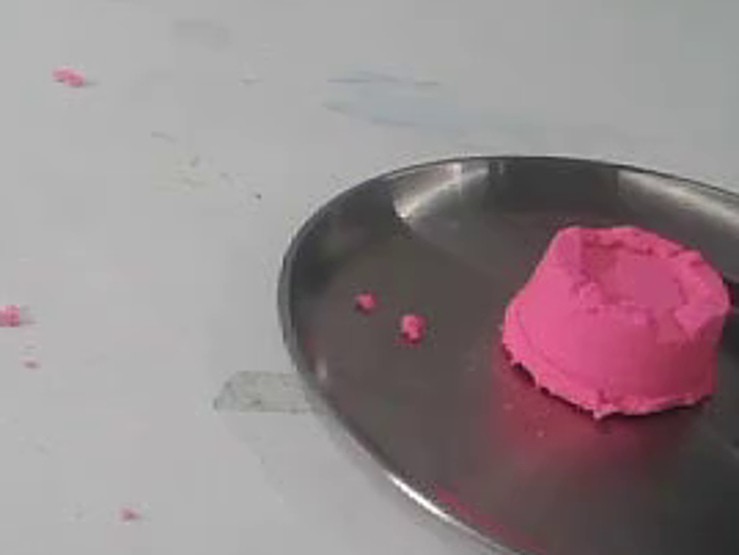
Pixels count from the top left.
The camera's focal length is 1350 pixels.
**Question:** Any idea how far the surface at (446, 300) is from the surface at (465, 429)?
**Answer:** 7.2 centimetres

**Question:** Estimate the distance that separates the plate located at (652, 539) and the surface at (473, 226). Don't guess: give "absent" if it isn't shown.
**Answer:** 16.9 centimetres

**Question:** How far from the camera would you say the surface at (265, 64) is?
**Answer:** 65.5 centimetres

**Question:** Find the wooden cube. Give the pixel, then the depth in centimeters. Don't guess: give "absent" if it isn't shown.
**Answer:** absent

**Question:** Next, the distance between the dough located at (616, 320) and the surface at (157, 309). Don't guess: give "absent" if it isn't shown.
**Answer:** 15.1 centimetres

